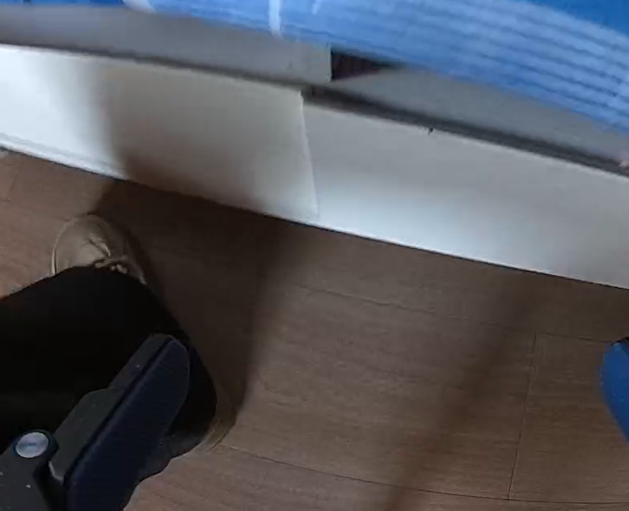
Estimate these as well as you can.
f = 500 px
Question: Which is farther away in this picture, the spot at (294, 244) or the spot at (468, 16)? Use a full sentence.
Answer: Comparing how far the spot at (294, 244) and the spot at (468, 16) are from the camera, the farther is the spot at (294, 244).

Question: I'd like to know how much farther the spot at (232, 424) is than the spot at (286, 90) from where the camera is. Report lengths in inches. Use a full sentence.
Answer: From the camera, the spot at (232, 424) is more distant than the spot at (286, 90) by 9 inches.

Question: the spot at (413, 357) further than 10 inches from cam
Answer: Yes

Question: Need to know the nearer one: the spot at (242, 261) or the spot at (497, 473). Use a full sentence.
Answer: Between the spot at (242, 261) and the spot at (497, 473), the one closer to the camera is the spot at (497, 473).

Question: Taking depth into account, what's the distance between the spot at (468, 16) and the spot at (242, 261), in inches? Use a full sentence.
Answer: The distance from the spot at (468, 16) to the spot at (242, 261) is 16 inches.

